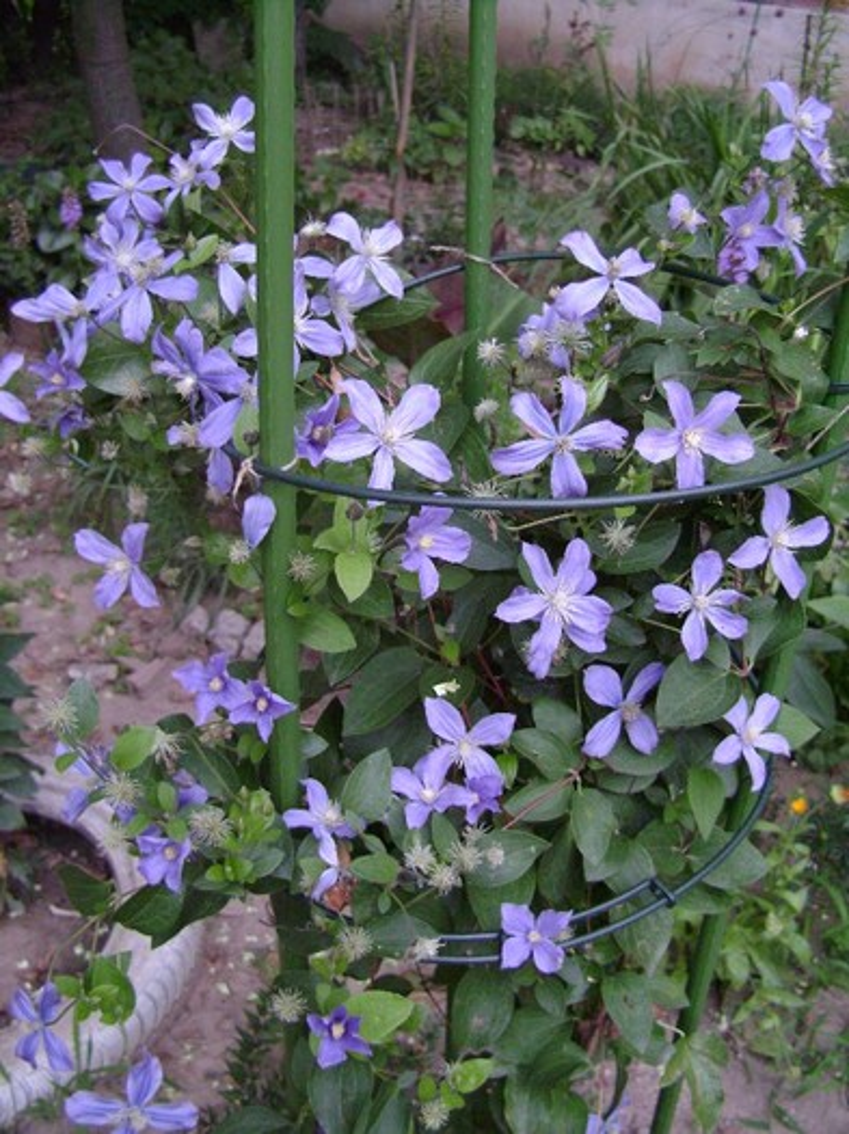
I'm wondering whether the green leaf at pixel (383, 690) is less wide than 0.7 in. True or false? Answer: false
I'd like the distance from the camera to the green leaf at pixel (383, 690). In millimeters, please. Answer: 1234 mm.
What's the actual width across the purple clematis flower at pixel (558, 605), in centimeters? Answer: I'd say 7.9 cm.
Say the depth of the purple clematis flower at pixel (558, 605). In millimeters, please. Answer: The camera is 1151 mm from the purple clematis flower at pixel (558, 605).
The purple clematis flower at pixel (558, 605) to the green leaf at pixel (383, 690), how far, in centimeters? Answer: 14.2 cm or so.
